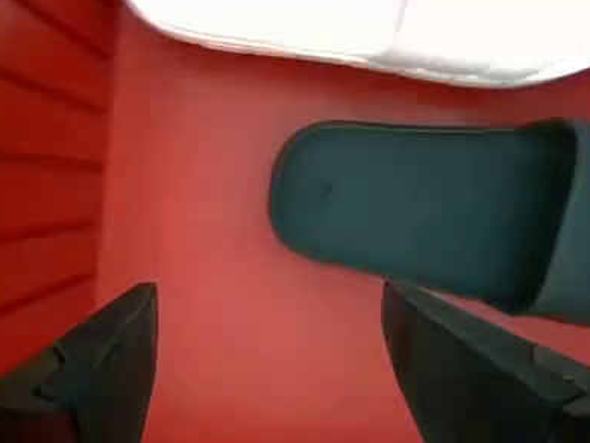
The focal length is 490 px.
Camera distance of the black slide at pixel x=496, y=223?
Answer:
Maybe 9.6 in.
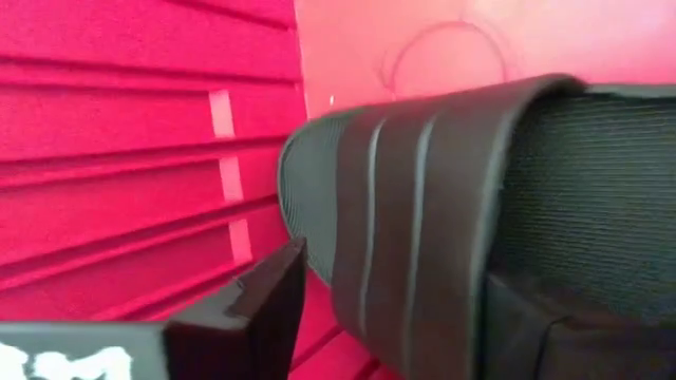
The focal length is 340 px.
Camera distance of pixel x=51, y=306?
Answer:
Maybe 4.0 in.
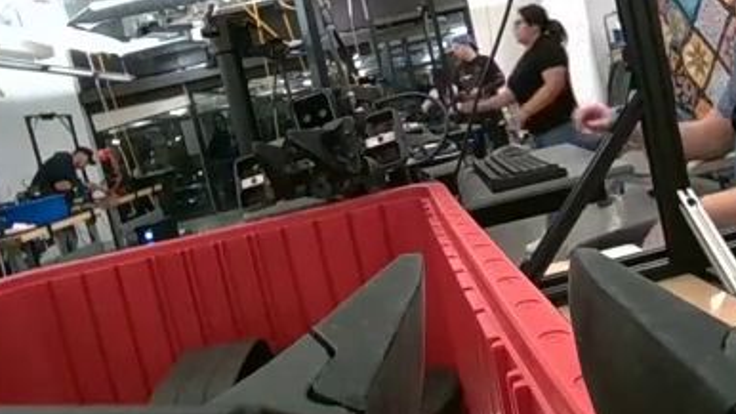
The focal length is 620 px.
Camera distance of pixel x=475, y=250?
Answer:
Maybe 12.4 in.
